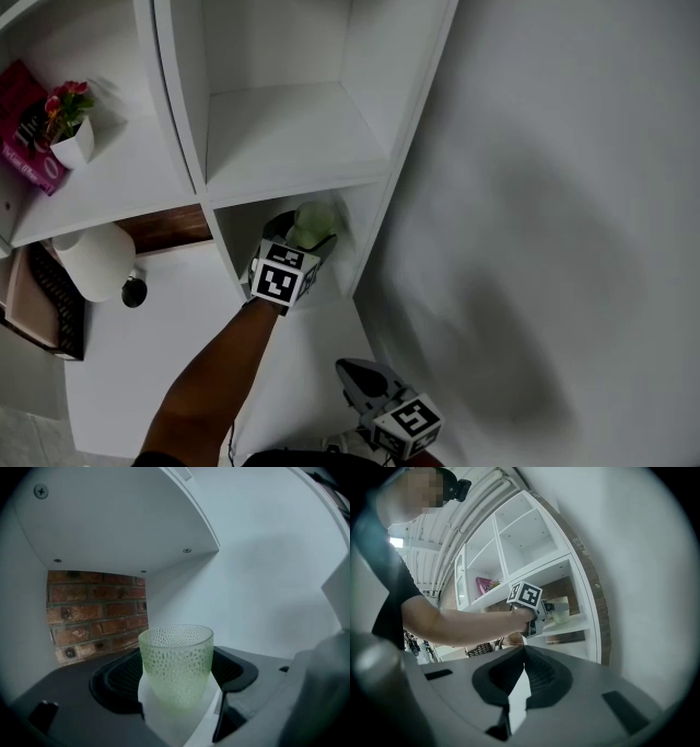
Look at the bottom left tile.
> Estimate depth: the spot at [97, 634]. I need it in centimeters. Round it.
22
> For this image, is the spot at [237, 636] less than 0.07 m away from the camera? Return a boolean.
false
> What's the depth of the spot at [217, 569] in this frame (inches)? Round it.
5
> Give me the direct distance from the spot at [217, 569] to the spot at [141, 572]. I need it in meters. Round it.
0.18
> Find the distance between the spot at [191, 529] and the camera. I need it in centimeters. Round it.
8
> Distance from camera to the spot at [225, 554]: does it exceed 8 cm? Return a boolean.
true
